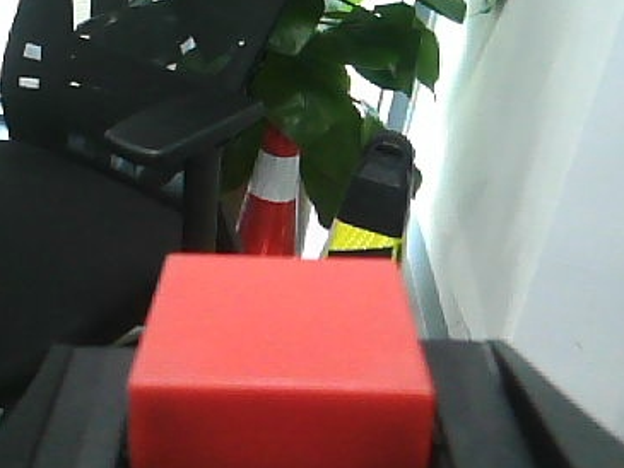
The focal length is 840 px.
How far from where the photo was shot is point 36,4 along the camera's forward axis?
135.6 cm

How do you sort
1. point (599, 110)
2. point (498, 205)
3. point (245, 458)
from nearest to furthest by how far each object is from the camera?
1. point (245, 458)
2. point (599, 110)
3. point (498, 205)

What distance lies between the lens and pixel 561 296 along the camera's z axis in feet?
4.183

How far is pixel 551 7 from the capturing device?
137.0 cm

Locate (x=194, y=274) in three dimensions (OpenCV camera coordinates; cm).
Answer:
(-1.4, 0.5, 9.7)

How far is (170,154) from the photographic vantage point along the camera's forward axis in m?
0.869

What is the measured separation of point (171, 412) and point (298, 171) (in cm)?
140.9

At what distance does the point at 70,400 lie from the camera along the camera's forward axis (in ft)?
0.292

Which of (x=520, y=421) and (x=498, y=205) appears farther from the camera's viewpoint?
(x=498, y=205)

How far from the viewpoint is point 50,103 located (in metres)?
1.407

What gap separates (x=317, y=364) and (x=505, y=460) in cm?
2.0

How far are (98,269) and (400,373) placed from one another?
1059mm

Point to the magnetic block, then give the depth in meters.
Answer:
[281, 429], 0.082 meters

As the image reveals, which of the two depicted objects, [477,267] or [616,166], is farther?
[477,267]

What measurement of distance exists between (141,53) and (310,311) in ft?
4.202

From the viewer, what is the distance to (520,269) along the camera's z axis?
132.9 centimetres

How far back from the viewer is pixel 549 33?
135.4 centimetres

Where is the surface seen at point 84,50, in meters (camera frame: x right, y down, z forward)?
(-0.373, -0.302, 1.355)
